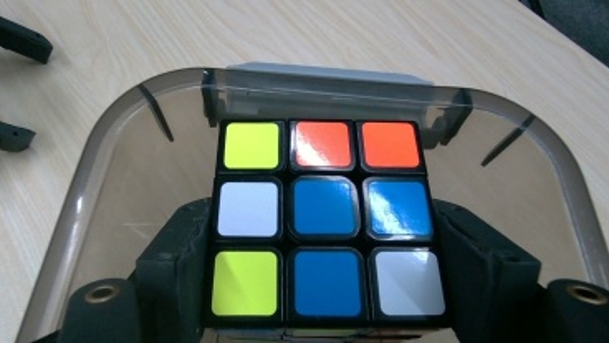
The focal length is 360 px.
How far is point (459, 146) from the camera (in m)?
0.143
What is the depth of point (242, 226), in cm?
8.9
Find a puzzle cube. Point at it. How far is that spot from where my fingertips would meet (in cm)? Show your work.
Where the fingertips would meet: pixel (314, 219), depth ≈ 11.2 cm
Puzzle cube: pixel (323, 217), depth ≈ 9.0 cm
Forward = object depth - fingertip depth = 9.0 - 11.2 = -2.2 cm
Right of the fingertips ≈ 0.1 cm
Down from the fingertips ≈ -0.2 cm
Total distance = √(forward² + right² + down²) = √((-2.2)² + 0.1² + (-0.2)²) = 2.2 cm
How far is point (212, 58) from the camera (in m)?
0.300
